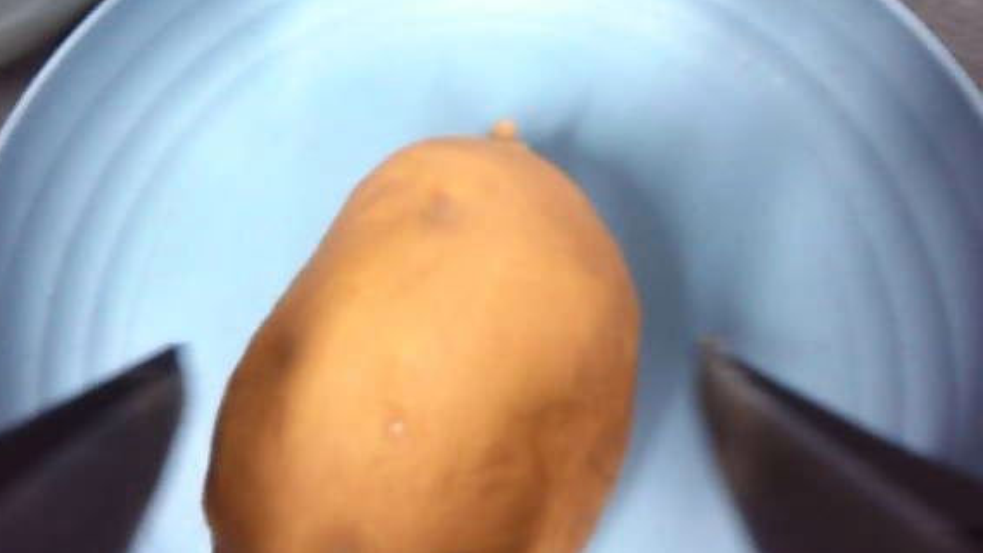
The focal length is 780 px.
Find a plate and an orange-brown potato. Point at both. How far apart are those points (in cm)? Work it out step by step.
Plate: pixel (769, 130), depth: about 15.3 cm
Orange-brown potato: pixel (424, 413), depth: about 10.1 cm
Offset in the image plane: about 7.9 cm
Depth offset = 15.3 - 10.1 = 5.2 cm
Total distance = sqrt(offset in the image plane^2 + depth offset^2) = sqrt(7.9^2 + 5.2^2) = 9.5 cm
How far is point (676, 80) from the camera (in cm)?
15.8
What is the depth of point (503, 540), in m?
0.102
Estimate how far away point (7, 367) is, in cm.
15.7
